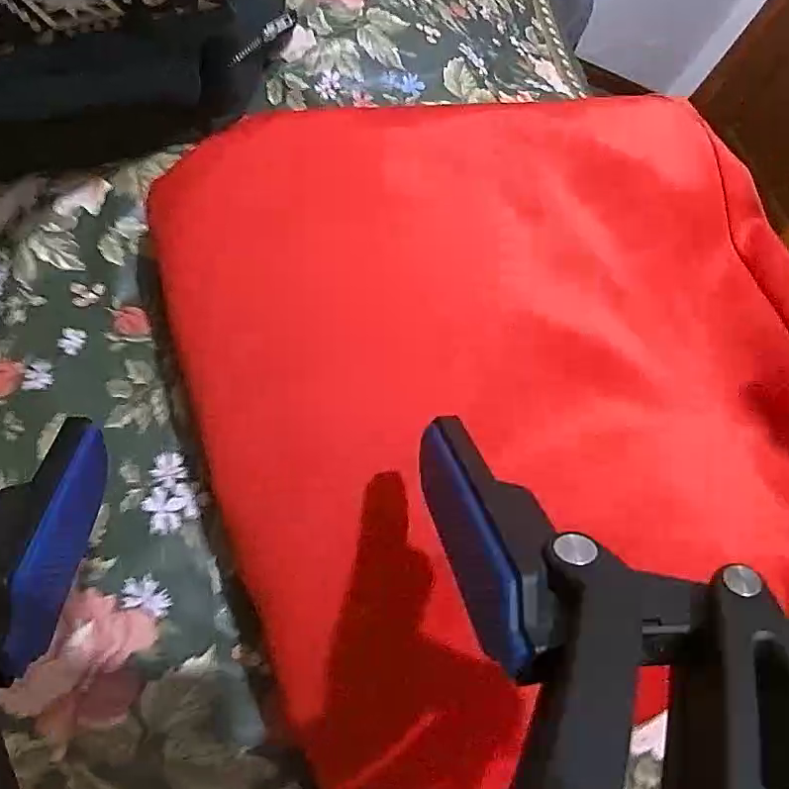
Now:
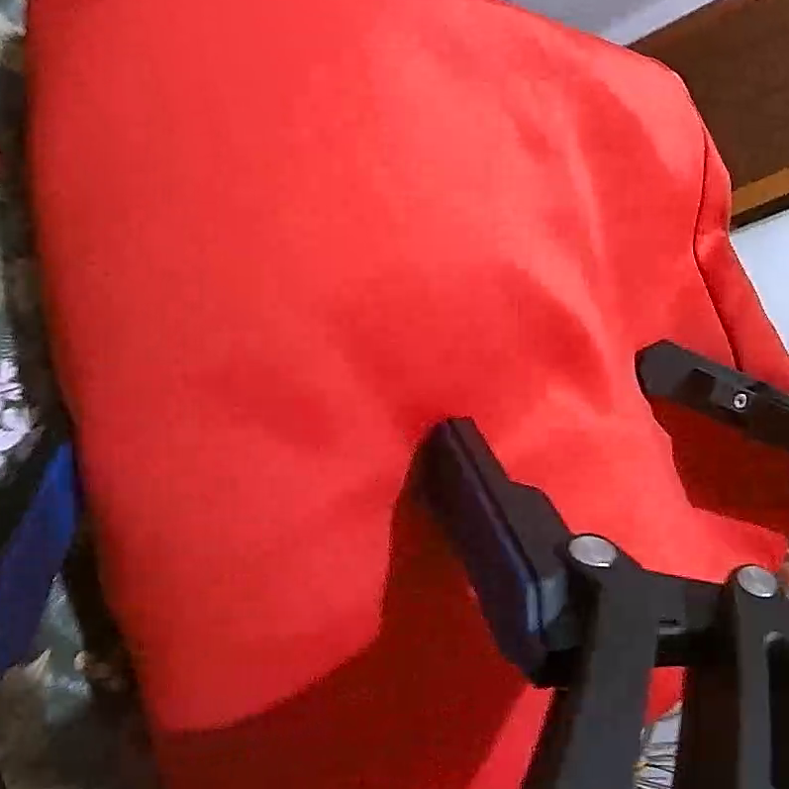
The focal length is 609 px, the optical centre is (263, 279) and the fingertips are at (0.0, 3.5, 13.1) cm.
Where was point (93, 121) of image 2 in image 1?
[198, 287]
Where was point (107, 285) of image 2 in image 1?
[222, 385]
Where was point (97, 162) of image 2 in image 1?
[205, 312]
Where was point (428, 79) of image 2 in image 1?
[431, 190]
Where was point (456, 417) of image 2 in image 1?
[443, 420]
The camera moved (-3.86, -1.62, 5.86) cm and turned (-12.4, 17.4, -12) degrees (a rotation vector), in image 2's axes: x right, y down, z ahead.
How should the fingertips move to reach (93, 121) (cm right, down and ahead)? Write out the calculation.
Match in image 1: (198, 287)
Lens distortion: too large to triangulate
Estimated depth ≈ 11.8 cm
Right of the camera ≈ -3.5 cm
Down from the camera ≈ -3.2 cm
From the fingertips = (right, down, depth) - fingertips = (-3.5, -3.2, 11.8) - (0.0, 3.5, 13.1) = (-3.5, -6.7, -1.3) cm
Between the fingers? no
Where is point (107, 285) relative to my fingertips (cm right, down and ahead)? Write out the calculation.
Match in image 1: (222, 385)
Lens distortion: small
Without the rotation = (222, 385) rotated by (12.4, -17.4, 12) degrees = (20, 223)
Disparity in x = 20 - 107 = -87 px
Pixels from centre = 20 - 263 = -243 px
Depth = (focal length · move right - pixels from centre · move ahead) / disparity = (609 · (-3.86) - (-243) · 5.86) / (-87) = (-2350.74 - (-1423.98)) / (-87) = -926.76 / (-87) = 10.7 cm
Right of the camera = (x - centre x) · depth / focal length = (107 - 263) · 10.7 / 609 = -2.7 cm
Down from the camera = (y - centre y) · depth / focal length = (285 - 279) · 10.7 / 609 = 0.1 cm
From the fingertips = (right, down, depth) - fingertips = (-2.7, 0.1, 10.7) - (0.0, 3.5, 13.1) = (-2.7, -3.4, -2.4) cm
Between the fingers? no
